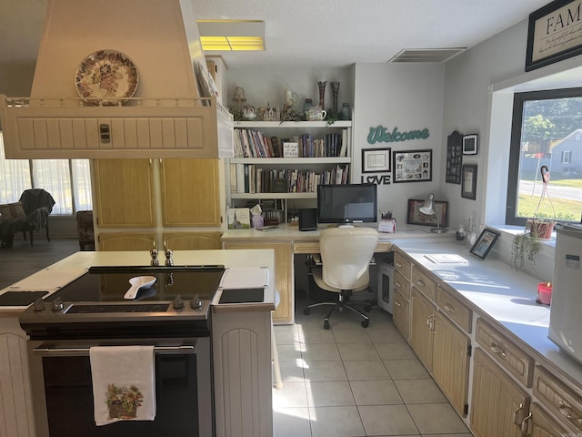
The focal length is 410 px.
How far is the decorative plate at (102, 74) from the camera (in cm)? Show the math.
Endpoints: (74, 78), (139, 78)
Actual size ≈ 31.1 cm
Size in pixels = 139 − 74 = 65 px
Distance from the camera = focal length × actual size / size in pixels = 410 × 31.1 / 65 = 196.2 cm
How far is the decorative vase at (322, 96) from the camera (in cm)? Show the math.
Endpoints: (322, 80), (322, 109)
Actual size ≈ 28.0 cm
Size in pixels = 109 − 80 = 29 px
Distance from the camera = focal length × actual size / size in pixels = 410 × 28.0 / 29 = 395.9 cm
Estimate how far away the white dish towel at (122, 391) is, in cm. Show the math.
Endpoints: (122, 345), (122, 420)
Actual size ≈ 32.8 cm
Size in pixels = 420 − 345 = 75 px
Distance from the camera = focal length × actual size / size in pixels = 410 × 32.8 / 75 = 179.3 cm
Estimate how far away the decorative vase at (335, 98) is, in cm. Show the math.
Endpoints: (335, 81), (335, 112)
Actual size ≈ 31.5 cm
Size in pixels = 112 − 81 = 31 px
Distance from the camera = focal length × actual size / size in pixels = 410 × 31.5 / 31 = 416.6 cm
